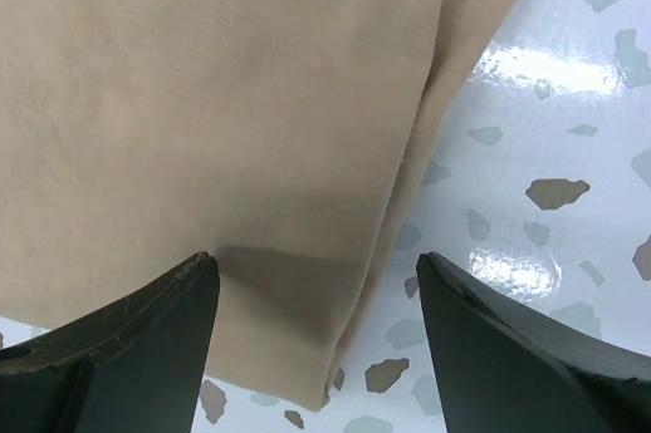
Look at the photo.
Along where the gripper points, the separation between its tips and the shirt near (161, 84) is 40 millimeters.
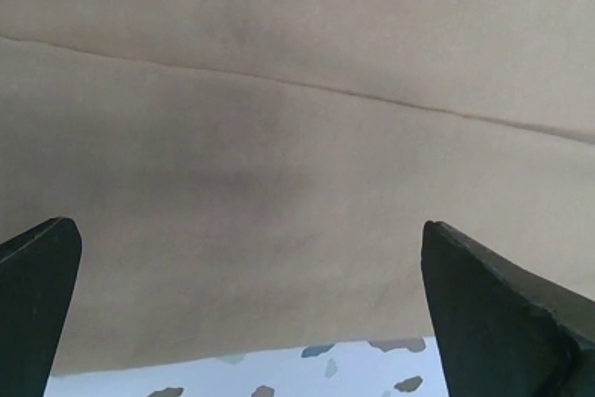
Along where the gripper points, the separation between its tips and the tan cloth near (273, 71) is 59 millimeters.
